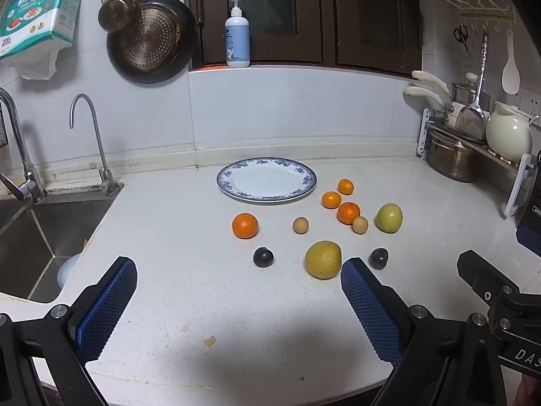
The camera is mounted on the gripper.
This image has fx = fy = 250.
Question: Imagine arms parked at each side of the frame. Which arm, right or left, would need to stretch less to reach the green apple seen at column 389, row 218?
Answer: right

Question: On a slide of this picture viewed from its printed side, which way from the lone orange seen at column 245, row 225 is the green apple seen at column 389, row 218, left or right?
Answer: right

